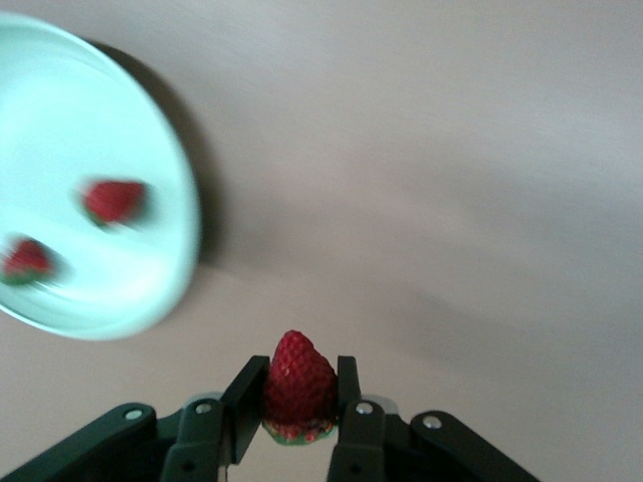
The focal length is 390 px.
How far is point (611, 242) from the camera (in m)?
0.222
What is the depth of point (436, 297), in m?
0.249
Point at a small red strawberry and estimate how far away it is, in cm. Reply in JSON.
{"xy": [27, 265], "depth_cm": 27.0}
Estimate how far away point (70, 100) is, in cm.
23.9
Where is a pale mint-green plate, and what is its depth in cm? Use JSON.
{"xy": [78, 123], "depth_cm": 24.3}
